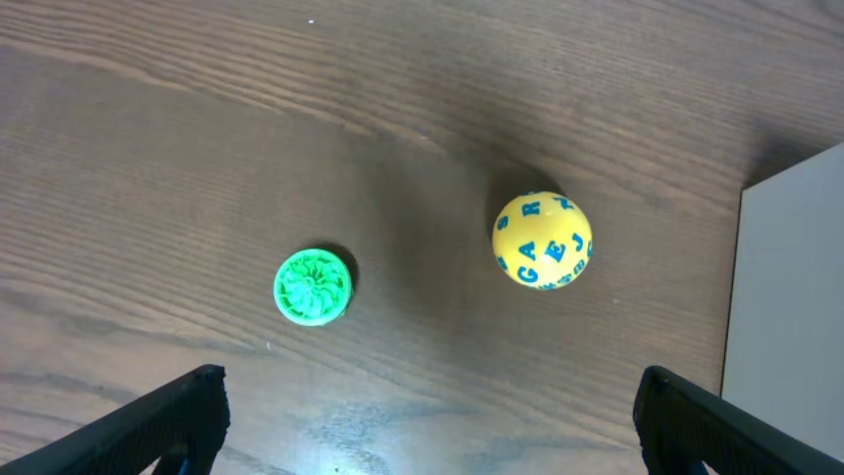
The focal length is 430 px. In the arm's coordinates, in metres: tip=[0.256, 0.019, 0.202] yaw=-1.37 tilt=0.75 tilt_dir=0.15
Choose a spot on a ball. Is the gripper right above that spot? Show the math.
Ball: at (541, 240)
Where the gripper would land: (410, 373)
Offset right in the image ≈ 0.078 m
Offset up in the image ≈ 0.079 m
Image right, in the arm's axes = (cos(yaw), sin(yaw)) = (cos(-1.37), sin(-1.37)) = (0.199, -0.980)
Image up, in the arm's axes = (-sin(yaw), cos(yaw)) = (0.980, 0.199)
Move = offset right × image right + offset up × image up = 0.078 × (0.199, -0.980) + 0.079 × (0.980, 0.199) = (0.093, -0.061) m
Target = tip + move = (0.256, 0.019) + (0.093, -0.061) = (0.349, -0.042) m
Distance to move = √(0.093² + (-0.061)²) = 0.111 m
Lined up (within 0.02 m)? 0.111 ≥ 0.02, so no
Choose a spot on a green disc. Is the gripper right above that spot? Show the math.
Green disc: at (313, 285)
Where the gripper would land: (410, 373)
Offset right in the image ≈ -0.066 m
Offset up in the image ≈ 0.056 m
Image right, in the arm's axes = (cos(yaw), sin(yaw)) = (cos(-1.37), sin(-1.37)) = (0.199, -0.980)
Image up, in the arm's axes = (-sin(yaw), cos(yaw)) = (0.980, 0.199)
Move = offset right × image right + offset up × image up = -0.066 × (0.199, -0.980) + 0.056 × (0.980, 0.199) = (0.042, 0.076) m
Target = tip + move = (0.256, 0.019) + (0.042, 0.076) = (0.298, 0.095) m
Distance to move = √(0.042² + 0.076²) = 0.087 m
Lined up (within 0.02 m)? 0.087 ≥ 0.02, so no
